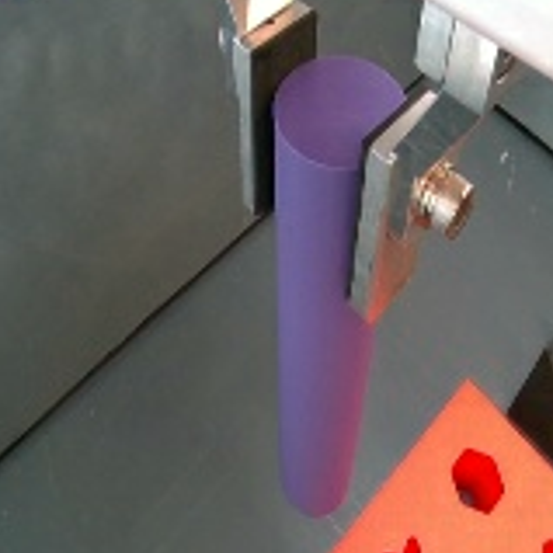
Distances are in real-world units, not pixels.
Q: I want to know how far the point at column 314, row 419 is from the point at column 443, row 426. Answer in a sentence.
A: A straight line from the point at column 314, row 419 to the point at column 443, row 426 would be 7.9 inches long.
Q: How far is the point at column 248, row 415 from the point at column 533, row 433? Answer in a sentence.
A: The segment joining the point at column 248, row 415 and the point at column 533, row 433 has a length of 8.7 inches.
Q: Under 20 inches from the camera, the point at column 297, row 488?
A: yes
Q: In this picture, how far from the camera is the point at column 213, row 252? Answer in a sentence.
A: As far as I can tell, the point at column 213, row 252 is 19.0 inches from the camera.
